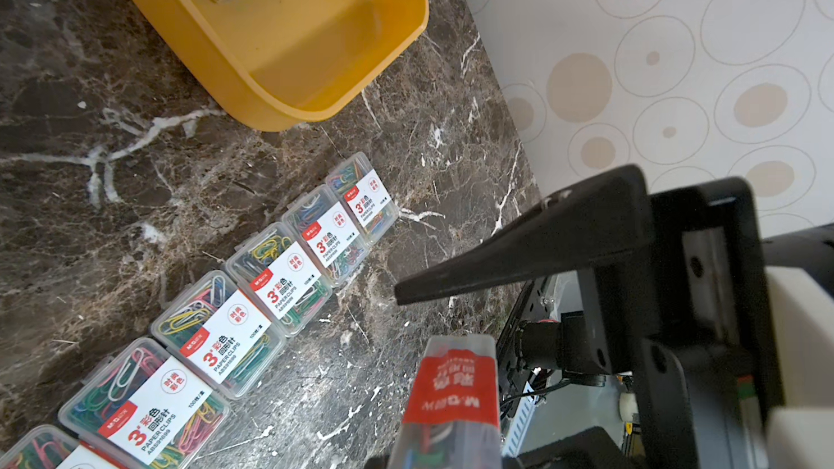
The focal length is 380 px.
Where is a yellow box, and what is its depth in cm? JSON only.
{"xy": [314, 41], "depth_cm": 34.5}
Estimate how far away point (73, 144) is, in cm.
21.7
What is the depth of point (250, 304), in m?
0.259
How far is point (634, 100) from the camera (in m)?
0.603
